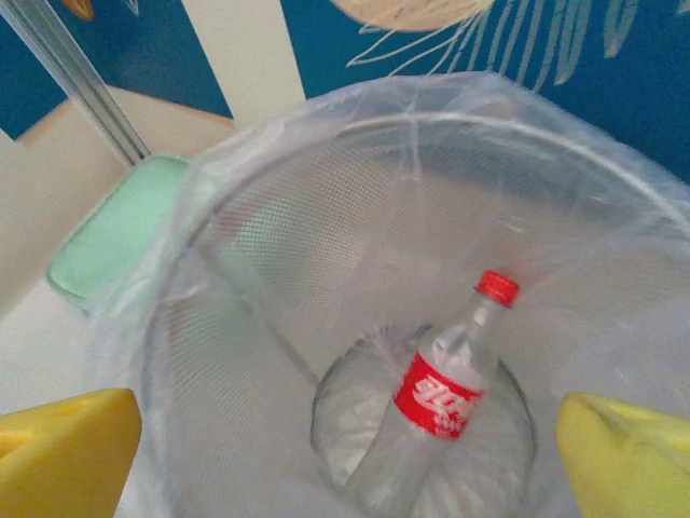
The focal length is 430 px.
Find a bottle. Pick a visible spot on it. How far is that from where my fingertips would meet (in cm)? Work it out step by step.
Where the fingertips would meet: at (349, 410), depth ≈ 9.4 cm
Bottle: at (451, 369), depth ≈ 31.1 cm
Forward = object depth - fingertip depth = 31.1 - 9.4 = 21.7 cm
Right of the fingertips ≈ 7.8 cm
Down from the fingertips ≈ 4.7 cm
Distance = √(forward² + right² + down²) = √(21.7² + 7.8² + 4.7²) = 23.5 cm
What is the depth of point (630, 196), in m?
0.19
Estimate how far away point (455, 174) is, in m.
0.25
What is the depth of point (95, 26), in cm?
51.7
